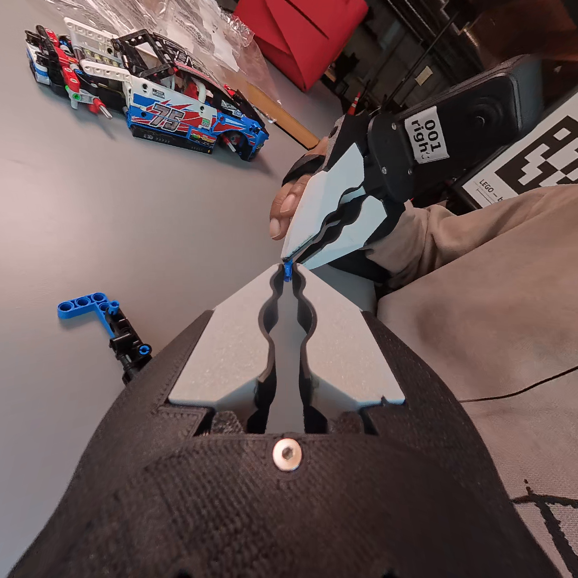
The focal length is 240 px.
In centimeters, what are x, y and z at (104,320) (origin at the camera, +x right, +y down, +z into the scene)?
(-11.1, 1.9, 14.6)

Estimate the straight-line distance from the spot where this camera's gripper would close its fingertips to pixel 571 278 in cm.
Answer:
25.3

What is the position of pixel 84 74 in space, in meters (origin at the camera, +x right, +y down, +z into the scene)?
(-0.196, -0.205, 0.232)

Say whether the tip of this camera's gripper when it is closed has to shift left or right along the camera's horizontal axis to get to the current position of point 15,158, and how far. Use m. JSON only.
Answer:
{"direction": "left", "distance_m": 0.201}

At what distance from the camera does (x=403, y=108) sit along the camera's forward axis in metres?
3.933

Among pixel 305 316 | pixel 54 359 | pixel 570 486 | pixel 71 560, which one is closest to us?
pixel 71 560

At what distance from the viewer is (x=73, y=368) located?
132mm

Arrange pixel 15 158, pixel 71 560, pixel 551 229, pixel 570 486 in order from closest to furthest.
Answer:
pixel 71 560 → pixel 570 486 → pixel 15 158 → pixel 551 229

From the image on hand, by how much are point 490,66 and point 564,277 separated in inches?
244.13

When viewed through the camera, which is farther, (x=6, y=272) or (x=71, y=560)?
(x=6, y=272)

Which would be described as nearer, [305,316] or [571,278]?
[305,316]

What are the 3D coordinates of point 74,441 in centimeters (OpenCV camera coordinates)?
(-10.3, 7.3, 11.7)

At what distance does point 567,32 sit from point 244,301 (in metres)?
6.016

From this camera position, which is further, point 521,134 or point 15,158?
point 15,158

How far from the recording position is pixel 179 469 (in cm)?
4.8

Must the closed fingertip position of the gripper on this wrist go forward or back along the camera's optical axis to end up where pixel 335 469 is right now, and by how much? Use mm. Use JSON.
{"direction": "back", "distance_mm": 105}

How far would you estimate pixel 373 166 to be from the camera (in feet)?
0.622

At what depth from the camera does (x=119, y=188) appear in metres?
0.216

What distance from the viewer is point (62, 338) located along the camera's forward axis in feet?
0.446

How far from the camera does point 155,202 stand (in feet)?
0.755

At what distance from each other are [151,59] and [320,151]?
255 millimetres

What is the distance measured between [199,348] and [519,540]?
8.3 cm

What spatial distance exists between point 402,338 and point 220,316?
0.245 metres

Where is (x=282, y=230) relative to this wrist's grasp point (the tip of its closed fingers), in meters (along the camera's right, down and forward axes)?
(-0.005, -0.032, 0.037)

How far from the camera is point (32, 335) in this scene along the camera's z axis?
0.424 ft

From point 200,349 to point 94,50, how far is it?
359 millimetres

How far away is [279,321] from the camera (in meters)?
0.234
